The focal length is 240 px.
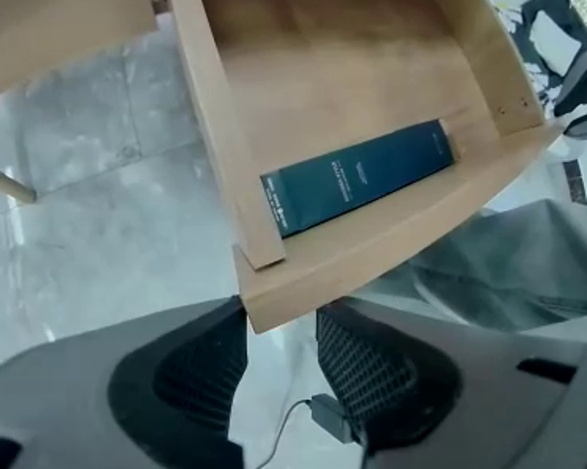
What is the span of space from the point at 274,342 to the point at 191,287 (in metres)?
0.225

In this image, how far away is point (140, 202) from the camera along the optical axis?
1.401 ft

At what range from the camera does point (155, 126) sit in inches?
16.78

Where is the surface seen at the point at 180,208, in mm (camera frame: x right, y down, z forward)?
(-228, -46, 449)

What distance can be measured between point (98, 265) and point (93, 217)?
0.322 feet

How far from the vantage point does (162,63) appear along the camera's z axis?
0.421 m

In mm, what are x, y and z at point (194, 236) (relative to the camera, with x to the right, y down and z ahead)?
(-198, 10, 460)

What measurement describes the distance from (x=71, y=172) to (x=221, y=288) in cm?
41.2

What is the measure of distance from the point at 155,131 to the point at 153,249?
251 millimetres

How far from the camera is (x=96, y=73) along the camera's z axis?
37.7cm

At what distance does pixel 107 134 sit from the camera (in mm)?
399

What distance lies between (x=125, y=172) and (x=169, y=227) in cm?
15.2

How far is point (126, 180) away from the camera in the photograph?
0.416 meters

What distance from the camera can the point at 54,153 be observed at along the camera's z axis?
36.5 centimetres

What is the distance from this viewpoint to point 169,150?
1.433 feet

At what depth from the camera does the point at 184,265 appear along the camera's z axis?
1.505 ft

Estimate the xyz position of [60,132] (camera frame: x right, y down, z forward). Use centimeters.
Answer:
(-53.0, -20.1, 36.5)

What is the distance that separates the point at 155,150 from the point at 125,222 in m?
0.164
